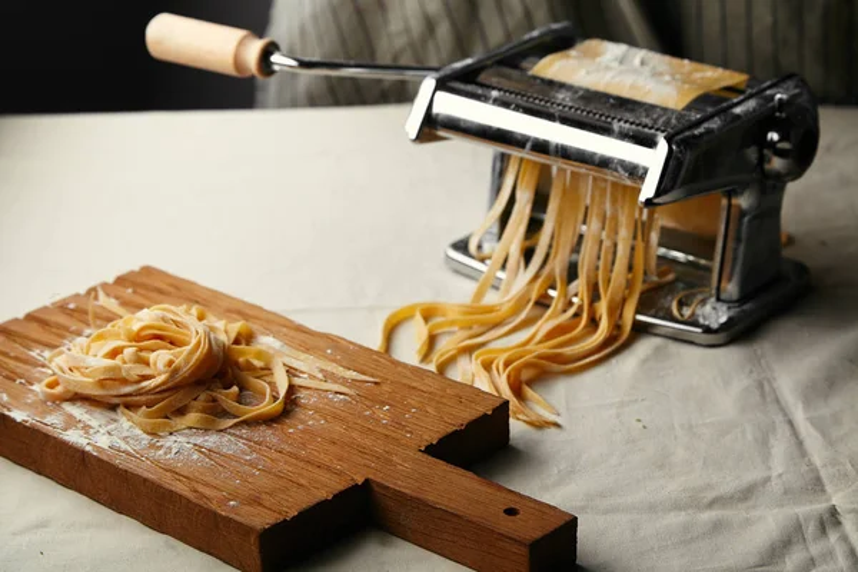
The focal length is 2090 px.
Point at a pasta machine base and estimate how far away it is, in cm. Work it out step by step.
Location: (687, 279)
Edges: (446, 262), (795, 299)
Apparent size = sqrt((795 - 446)^2 + (299 - 262)^2) = 351 px
Physical size: about 18.3 cm
Depth = focal length * physical size / apparent size = 2090 * 18.3 / 351 = 109.0 cm
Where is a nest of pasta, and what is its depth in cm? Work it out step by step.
Location: (185, 371)
Edges: (47, 362), (371, 379)
Apparent size = sqrt((371 - 47)^2 + (379 - 362)^2) = 324 px
Physical size: about 15.0 cm
Depth = focal length * physical size / apparent size = 2090 * 15.0 / 324 = 96.8 cm
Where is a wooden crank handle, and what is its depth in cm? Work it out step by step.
Location: (208, 46)
Edges: (146, 32), (266, 59)
Apparent size = sqrt((266 - 146)^2 + (59 - 32)^2) = 123 px
Physical size: about 6.8 cm
Depth = focal length * physical size / apparent size = 2090 * 6.8 / 123 = 115.5 cm
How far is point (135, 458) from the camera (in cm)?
92.5
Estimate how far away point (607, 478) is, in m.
0.960
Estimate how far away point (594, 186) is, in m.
1.095
